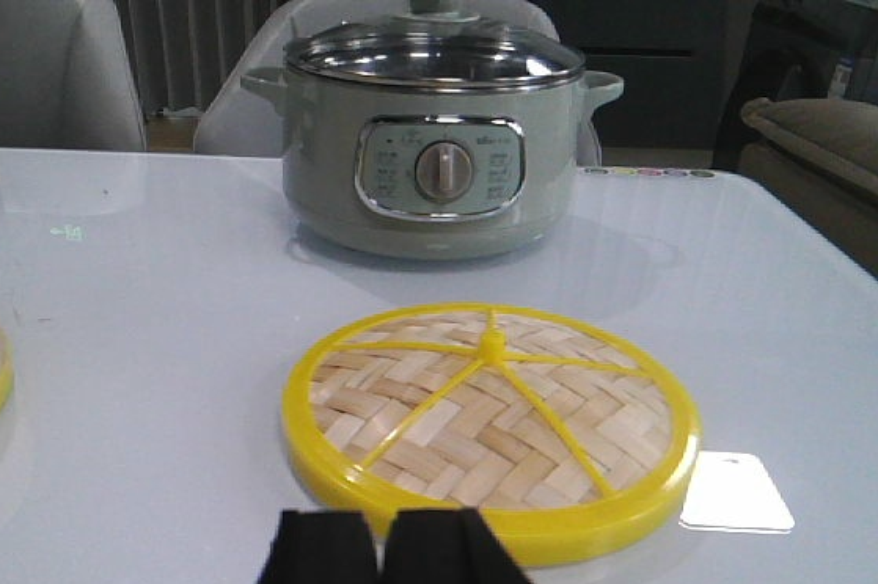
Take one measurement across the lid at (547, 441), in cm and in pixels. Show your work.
Physical size ~ 20.6 cm
Opposite edges: (287, 387), (690, 471)
Apparent size = sqrt((690 - 287)**2 + (471 - 387)**2) = 412 px
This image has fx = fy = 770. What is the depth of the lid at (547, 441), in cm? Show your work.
Depth = focal length * physical size / apparent size = 770 * 20.6 / 412 = 38.5 cm
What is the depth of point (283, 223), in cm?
68.8
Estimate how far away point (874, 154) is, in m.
1.243
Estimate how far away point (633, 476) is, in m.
0.357
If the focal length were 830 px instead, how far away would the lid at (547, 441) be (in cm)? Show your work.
Depth = focal length * physical size / apparent size = 830 * 20.6 / 412 = 41.5 cm
